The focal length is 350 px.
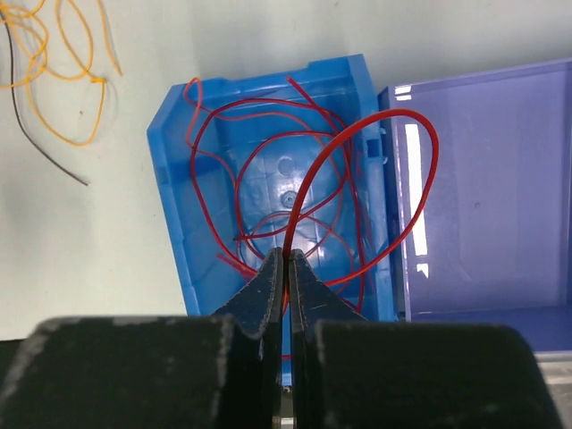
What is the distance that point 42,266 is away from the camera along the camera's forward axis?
0.399 m

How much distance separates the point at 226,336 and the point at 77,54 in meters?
0.399

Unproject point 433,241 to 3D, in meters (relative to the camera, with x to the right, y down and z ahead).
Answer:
(0.139, 0.024, 0.336)

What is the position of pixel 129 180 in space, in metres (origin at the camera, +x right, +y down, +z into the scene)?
(-0.167, -0.037, 0.361)

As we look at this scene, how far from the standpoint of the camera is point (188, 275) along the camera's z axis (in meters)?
0.255

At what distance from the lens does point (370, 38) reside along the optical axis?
0.993 ft

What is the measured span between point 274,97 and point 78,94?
205 mm

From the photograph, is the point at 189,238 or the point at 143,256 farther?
the point at 143,256

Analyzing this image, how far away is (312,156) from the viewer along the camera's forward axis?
33.1 cm

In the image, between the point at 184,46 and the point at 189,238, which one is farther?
the point at 184,46

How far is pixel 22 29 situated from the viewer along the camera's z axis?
33.6 centimetres

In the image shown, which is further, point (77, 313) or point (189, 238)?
point (77, 313)

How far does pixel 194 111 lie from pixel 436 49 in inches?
8.37

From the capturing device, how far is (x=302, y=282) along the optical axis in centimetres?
10.3

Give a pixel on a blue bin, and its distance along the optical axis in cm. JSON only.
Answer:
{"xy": [170, 180], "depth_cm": 24.0}

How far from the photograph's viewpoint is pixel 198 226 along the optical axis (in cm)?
27.5

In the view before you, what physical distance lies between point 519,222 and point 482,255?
45 mm

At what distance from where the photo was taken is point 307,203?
0.342 metres

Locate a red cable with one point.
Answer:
[357, 134]
